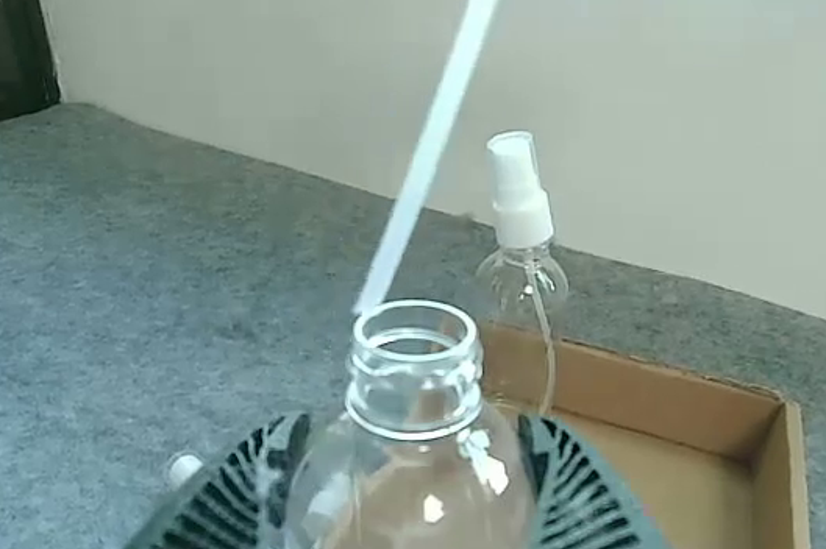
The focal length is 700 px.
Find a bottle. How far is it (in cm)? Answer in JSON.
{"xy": [520, 283], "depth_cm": 29.1}
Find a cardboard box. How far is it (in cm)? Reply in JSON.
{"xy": [708, 448], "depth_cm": 33.2}
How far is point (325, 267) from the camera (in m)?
0.466
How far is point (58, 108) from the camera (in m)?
0.699
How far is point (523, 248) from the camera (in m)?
0.280
